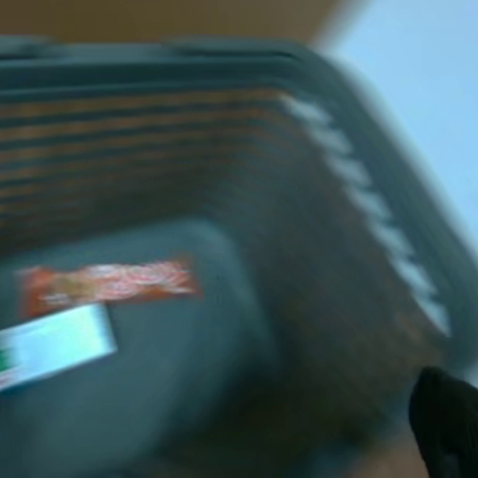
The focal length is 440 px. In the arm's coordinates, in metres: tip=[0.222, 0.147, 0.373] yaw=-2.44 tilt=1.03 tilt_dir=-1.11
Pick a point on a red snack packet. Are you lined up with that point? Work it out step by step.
Red snack packet: pixel (58, 290)
Where the gripper would land if it went straight down: (52, 464)
Offset right in the image ≈ -0.022 m
Offset up in the image ≈ 0.159 m
Image right, in the arm's axes = (cos(yaw), sin(yaw)) = (cos(-2.44), sin(-2.44)) = (-0.764, -0.645)
Image up, in the arm's axes = (-sin(yaw), cos(yaw)) = (0.645, -0.764)
Move = offset right × image right + offset up × image up = -0.022 × (-0.764, -0.645) + 0.159 × (0.645, -0.764) = (0.119, -0.107) m
New position = tip + move = (0.222, 0.147) + (0.119, -0.107) = (0.341, 0.040) m
Length of the move = √(0.119² + (-0.107)²) = 0.160 m
Lined up (within 0.02 m)? 0.160 ≥ 0.02, so no
